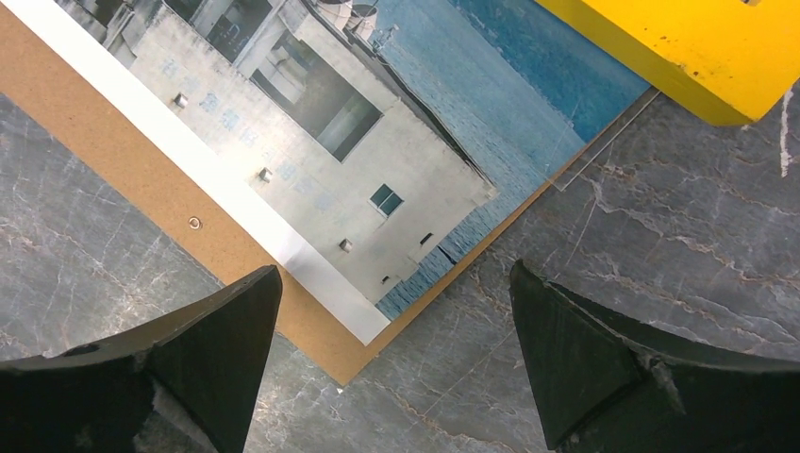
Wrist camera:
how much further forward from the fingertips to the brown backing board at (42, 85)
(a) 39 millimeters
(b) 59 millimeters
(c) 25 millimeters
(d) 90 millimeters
(b) 59 millimeters
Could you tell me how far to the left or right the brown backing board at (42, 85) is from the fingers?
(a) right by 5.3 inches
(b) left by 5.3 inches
(b) left by 5.3 inches
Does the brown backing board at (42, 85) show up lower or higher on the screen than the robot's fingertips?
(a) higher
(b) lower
(a) higher
